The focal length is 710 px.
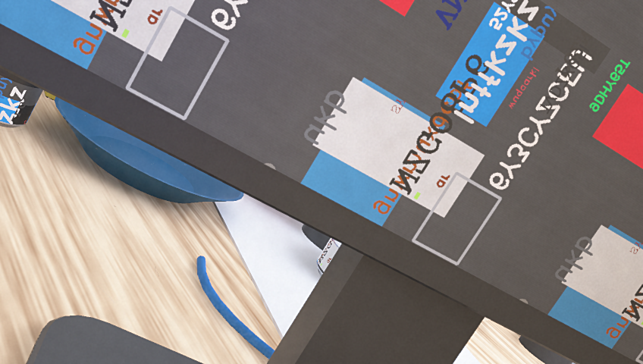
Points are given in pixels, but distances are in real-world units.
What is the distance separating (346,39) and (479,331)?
1.837 ft

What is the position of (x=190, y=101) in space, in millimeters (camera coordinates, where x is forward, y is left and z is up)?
(216, 40, 24)

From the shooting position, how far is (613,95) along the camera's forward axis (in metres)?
0.237

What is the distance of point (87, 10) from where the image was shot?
0.668 feet

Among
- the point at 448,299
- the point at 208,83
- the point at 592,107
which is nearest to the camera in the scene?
the point at 208,83

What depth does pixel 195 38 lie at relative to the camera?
0.691 feet

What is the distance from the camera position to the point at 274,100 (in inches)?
8.65

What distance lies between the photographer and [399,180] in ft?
0.768

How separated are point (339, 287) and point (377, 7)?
0.101m

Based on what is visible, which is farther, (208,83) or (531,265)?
(531,265)

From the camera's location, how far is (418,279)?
0.247m

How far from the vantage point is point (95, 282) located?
376 millimetres

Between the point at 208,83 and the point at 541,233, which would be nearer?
the point at 208,83

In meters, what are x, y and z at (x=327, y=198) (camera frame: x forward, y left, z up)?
(0.233, -0.002, -0.005)

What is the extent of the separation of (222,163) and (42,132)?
36.8cm

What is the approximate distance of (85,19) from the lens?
0.670 ft

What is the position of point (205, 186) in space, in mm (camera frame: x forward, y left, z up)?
(618, 101, -4)

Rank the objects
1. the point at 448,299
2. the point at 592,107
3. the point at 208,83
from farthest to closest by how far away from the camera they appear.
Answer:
1. the point at 448,299
2. the point at 592,107
3. the point at 208,83

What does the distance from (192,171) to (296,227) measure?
11.8 centimetres

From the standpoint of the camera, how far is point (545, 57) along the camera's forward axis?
230 mm

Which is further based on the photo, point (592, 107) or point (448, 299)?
point (448, 299)

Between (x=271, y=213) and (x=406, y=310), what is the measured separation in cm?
43.1

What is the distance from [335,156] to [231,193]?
1.246 feet
